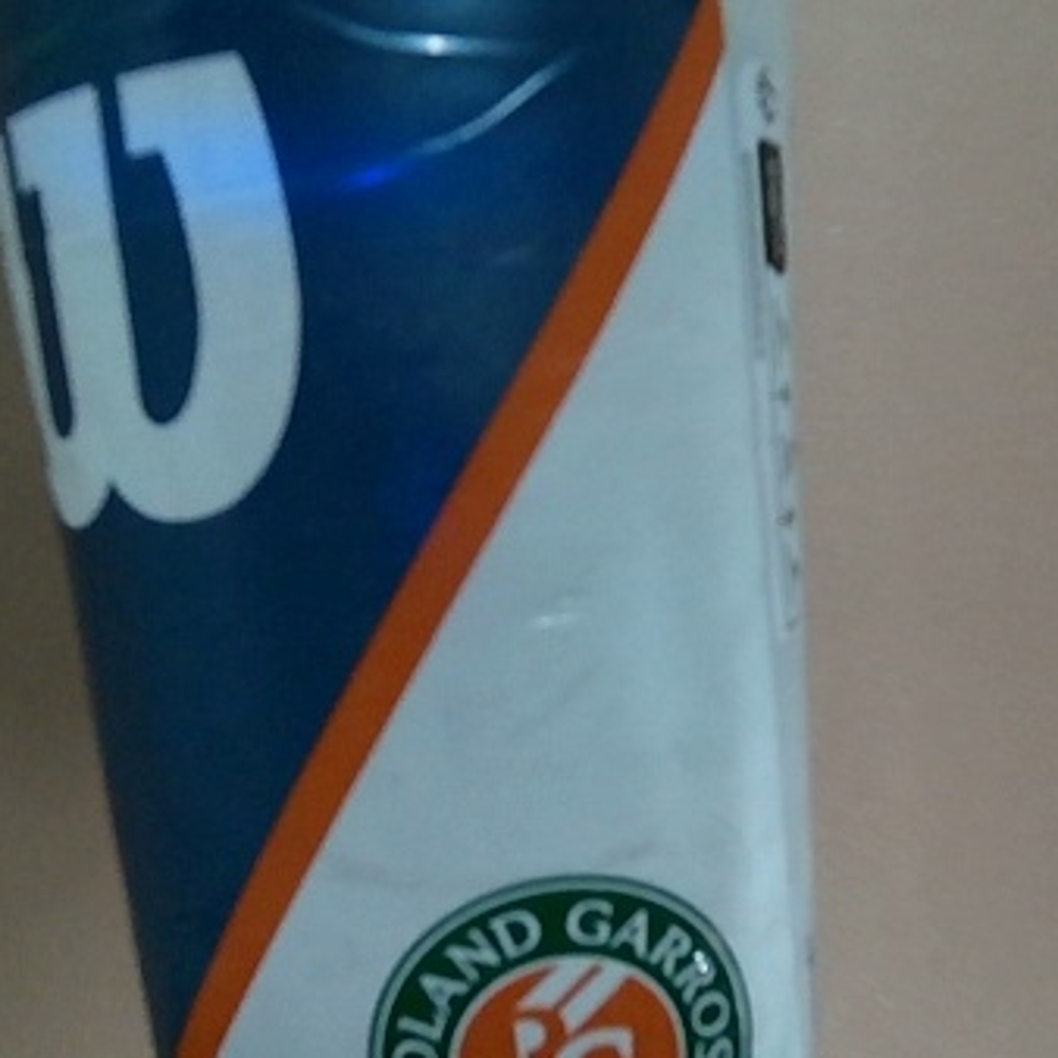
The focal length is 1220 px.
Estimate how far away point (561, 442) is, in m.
0.083
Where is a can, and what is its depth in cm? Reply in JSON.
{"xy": [383, 173], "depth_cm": 7.8}
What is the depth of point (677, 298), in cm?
8.5
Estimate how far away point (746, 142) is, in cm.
8.6
